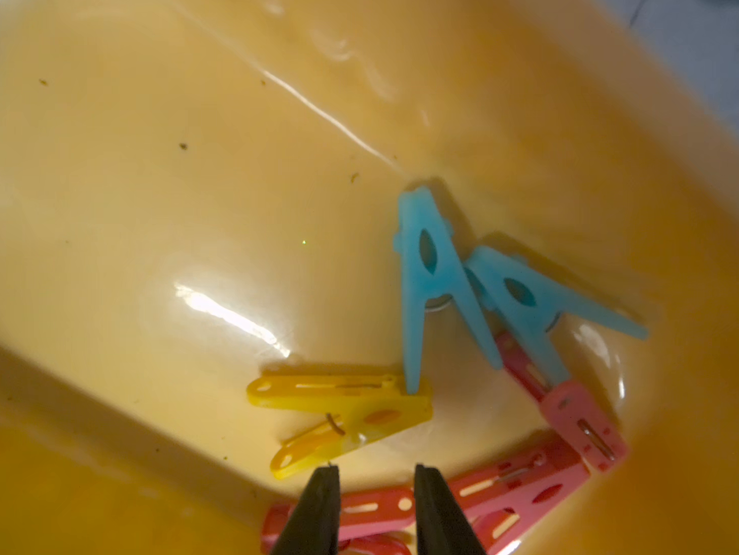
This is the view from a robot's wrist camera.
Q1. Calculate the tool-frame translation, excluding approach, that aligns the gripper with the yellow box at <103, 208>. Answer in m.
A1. left 0.080 metres and up 0.065 metres

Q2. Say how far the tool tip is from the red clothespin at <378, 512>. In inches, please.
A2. 1.3 inches

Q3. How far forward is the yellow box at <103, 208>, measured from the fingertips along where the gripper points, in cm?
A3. 3.6 centimetres

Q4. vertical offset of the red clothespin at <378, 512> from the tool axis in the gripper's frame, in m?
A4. down 0.031 metres

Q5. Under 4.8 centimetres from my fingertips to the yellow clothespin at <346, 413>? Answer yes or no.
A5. yes

